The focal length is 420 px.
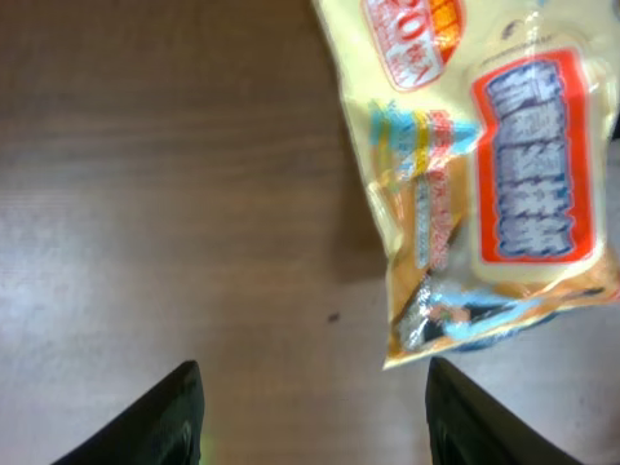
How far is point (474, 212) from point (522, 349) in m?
0.16

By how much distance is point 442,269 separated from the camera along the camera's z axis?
7.32 inches

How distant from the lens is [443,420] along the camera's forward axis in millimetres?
82

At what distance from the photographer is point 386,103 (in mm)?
174

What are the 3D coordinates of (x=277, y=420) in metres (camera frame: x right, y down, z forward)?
(-0.025, 0.144, 0.321)

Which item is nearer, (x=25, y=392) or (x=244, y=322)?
(x=244, y=322)

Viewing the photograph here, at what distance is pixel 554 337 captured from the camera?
286 millimetres

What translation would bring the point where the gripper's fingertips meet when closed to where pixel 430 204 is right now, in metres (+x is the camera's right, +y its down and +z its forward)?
(0.053, -0.046, 0.090)

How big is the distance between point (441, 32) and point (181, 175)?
0.14 meters

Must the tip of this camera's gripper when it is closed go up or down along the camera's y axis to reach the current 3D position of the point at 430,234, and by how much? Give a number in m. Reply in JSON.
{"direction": "up", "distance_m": 0.033}

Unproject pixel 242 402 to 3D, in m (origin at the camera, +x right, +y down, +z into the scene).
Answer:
(-0.050, 0.124, 0.307)

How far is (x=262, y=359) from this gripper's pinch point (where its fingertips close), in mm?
199

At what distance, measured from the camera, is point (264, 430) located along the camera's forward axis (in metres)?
0.33

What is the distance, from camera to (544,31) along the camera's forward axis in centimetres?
15.0

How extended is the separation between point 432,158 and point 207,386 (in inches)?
8.72

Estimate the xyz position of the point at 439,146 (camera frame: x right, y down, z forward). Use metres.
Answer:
(0.055, -0.036, 0.177)

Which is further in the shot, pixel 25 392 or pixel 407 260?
pixel 25 392

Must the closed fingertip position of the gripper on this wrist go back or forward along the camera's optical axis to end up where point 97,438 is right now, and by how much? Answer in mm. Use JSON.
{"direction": "back", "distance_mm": 32}

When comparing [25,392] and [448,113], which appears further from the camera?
[25,392]

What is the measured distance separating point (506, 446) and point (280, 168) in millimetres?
170

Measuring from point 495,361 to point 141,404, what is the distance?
0.926 feet

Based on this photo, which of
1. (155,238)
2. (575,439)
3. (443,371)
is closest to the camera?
(443,371)

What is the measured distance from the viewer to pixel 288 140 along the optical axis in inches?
8.04

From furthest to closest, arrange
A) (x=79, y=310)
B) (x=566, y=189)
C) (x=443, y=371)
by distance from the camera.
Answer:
(x=79, y=310)
(x=566, y=189)
(x=443, y=371)

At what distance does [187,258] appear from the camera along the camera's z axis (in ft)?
0.78

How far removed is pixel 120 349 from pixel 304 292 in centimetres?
12.8

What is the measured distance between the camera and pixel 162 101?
19.3 centimetres
